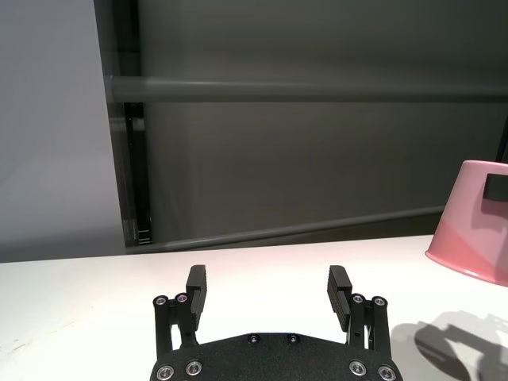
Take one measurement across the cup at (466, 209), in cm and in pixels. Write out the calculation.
True span ≈ 8.5 cm
Opposite edges: (466, 160), (466, 275)
Span in pixels = 275 - 160 = 115 px
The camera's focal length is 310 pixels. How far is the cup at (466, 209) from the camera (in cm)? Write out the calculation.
Depth = focal length · true span / span in pixels = 310 · 8.5 / 115 = 22.9 cm
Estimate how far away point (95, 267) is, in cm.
42.0
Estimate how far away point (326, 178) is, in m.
1.01
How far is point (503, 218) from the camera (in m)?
0.21
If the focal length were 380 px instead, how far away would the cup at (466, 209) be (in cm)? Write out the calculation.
Depth = focal length · true span / span in pixels = 380 · 8.5 / 115 = 28.1 cm
